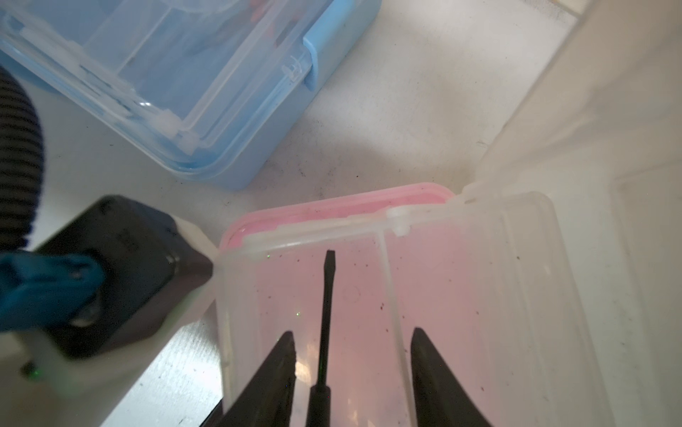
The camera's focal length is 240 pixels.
Aligning the fingers with the black screwdriver at (320, 392), as seen in the wrist camera, takes a vertical move of 0.2 centimeters down.
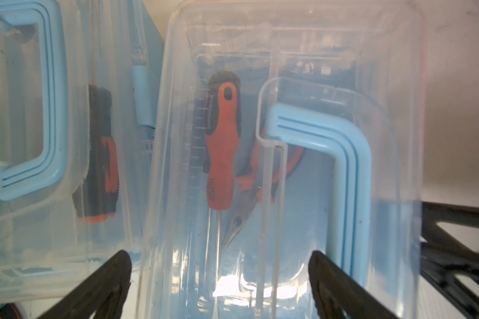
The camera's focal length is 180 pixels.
Aligning the fingers with the blue handle at (22, 178), as seen in the wrist camera, takes a vertical move of 2.7 centimeters up.
